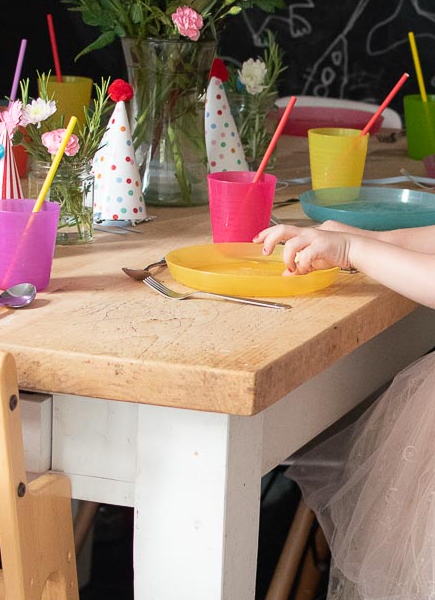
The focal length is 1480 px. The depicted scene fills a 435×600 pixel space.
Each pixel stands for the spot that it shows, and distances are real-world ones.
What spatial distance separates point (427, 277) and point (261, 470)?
11.8 inches

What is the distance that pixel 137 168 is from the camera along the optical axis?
6.38 ft

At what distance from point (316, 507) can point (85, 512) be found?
842 mm

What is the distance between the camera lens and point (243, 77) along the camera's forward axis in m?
2.19

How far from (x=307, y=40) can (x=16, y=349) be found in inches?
91.1

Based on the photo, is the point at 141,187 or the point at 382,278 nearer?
the point at 382,278

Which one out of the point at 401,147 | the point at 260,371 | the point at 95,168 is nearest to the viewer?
the point at 260,371

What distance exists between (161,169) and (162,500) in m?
0.78

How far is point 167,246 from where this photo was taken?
5.99ft

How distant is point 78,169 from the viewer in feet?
5.99

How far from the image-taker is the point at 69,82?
7.50 feet

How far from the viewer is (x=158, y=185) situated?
2081 mm

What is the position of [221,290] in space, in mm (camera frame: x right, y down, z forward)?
(5, -10, 1596)

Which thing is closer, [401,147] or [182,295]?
[182,295]

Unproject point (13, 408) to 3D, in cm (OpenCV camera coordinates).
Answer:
(-17, 9, 127)

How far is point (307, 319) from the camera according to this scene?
1.51 m

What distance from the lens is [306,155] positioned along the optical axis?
8.26 feet

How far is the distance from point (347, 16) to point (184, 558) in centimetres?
234

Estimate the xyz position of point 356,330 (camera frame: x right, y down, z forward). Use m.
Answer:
(0.15, 0.03, 1.55)

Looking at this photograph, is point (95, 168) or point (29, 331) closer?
point (29, 331)

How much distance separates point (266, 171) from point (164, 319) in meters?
0.83

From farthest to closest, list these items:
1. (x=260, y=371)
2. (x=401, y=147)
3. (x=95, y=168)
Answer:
(x=401, y=147)
(x=95, y=168)
(x=260, y=371)

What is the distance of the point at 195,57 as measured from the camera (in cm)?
203
